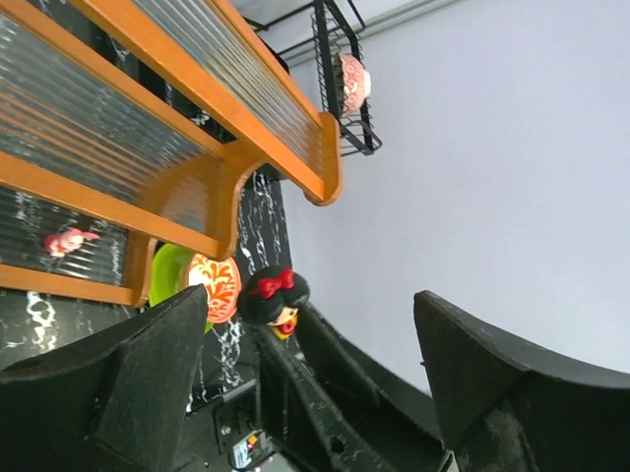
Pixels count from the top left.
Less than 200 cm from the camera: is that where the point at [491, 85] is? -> yes
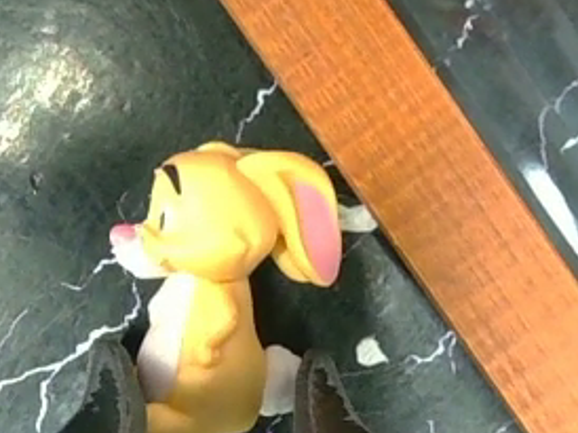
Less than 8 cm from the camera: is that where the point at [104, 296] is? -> no
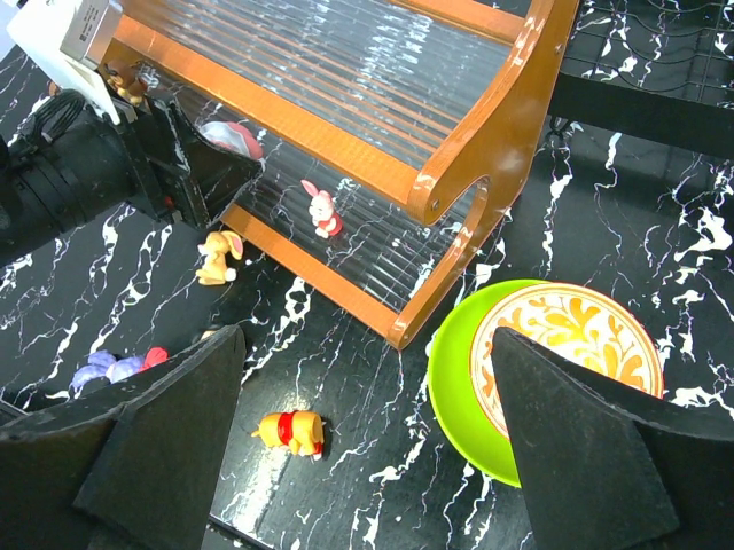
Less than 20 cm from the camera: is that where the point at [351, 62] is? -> no
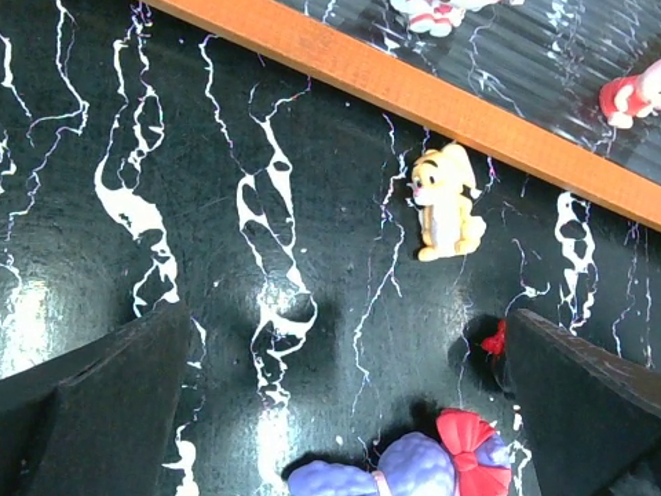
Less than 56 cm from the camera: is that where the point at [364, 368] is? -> yes
